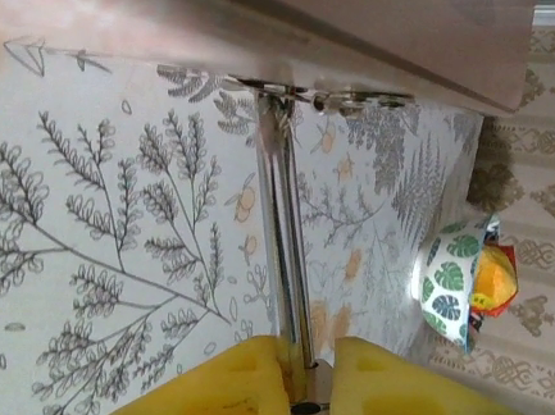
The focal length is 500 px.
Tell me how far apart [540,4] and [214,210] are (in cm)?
63.7

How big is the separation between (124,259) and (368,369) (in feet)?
0.294

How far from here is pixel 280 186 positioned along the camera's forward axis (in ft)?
0.271

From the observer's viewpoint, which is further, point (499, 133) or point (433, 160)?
point (499, 133)

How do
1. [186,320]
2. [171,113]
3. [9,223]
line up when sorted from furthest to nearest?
[186,320]
[171,113]
[9,223]

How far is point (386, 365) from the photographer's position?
7.9cm

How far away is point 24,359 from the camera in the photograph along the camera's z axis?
0.126 meters

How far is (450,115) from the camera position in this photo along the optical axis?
1.451 feet

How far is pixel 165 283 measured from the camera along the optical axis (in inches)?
6.44

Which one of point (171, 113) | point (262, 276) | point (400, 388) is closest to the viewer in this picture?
point (400, 388)

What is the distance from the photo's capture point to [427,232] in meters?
0.447

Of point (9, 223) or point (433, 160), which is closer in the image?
point (9, 223)

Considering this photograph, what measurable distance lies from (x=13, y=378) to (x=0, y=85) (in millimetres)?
69

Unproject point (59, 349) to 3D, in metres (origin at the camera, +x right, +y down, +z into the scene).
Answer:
(-0.056, 0.036, 0.133)

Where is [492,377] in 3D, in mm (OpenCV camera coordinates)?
(253, 199, 580)

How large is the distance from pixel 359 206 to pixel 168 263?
15.6 cm

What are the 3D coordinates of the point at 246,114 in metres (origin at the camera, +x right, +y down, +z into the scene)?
(-0.011, -0.034, 0.182)

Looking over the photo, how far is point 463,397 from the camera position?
6.9 cm

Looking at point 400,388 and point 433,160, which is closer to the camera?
point 400,388

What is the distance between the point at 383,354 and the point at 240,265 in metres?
0.120

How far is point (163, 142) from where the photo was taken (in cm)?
15.0

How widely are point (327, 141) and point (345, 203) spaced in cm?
4.6

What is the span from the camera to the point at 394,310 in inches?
15.75
